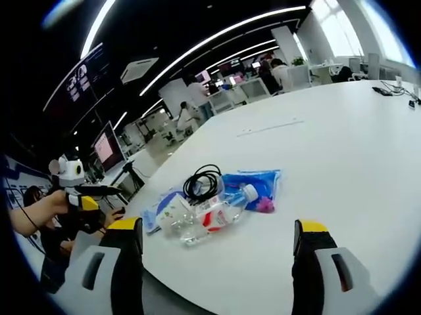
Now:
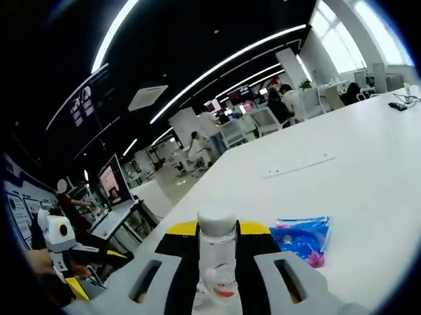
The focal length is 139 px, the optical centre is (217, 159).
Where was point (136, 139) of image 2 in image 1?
[126, 112]
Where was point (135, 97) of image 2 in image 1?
[125, 70]
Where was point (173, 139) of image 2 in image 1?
[163, 110]
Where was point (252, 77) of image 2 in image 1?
[245, 51]
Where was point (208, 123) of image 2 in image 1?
[197, 93]
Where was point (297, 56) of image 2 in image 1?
[294, 34]
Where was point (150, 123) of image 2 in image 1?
[140, 95]
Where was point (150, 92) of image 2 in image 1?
[141, 65]
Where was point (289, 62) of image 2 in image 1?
[284, 39]
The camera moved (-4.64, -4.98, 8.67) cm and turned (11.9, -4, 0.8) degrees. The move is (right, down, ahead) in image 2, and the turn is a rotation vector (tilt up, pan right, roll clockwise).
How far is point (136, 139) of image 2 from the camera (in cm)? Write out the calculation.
In image 1: (126, 112)
Lens distortion: too large to triangulate
Depth by eye ≈ 491.0 cm
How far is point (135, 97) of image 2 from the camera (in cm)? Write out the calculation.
In image 1: (125, 70)
Lens distortion: too large to triangulate
Depth by eye ≈ 250.8 cm
